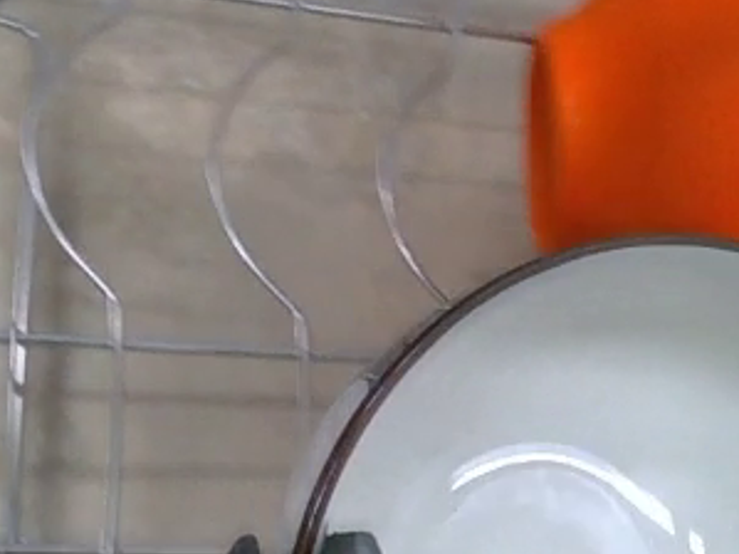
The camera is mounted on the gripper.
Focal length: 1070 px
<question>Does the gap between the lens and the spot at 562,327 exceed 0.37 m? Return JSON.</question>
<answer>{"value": false}</answer>
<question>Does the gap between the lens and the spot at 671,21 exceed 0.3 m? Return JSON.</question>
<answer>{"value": false}</answer>
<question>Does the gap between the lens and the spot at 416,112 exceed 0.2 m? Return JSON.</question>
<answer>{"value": true}</answer>
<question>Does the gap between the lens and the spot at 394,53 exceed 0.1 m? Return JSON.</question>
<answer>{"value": true}</answer>
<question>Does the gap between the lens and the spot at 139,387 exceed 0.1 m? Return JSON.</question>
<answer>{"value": true}</answer>
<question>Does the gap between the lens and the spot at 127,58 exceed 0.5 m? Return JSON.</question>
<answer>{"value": false}</answer>
